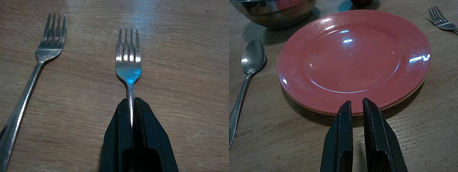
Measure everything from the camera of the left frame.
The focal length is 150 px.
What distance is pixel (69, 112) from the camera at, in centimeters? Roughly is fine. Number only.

11

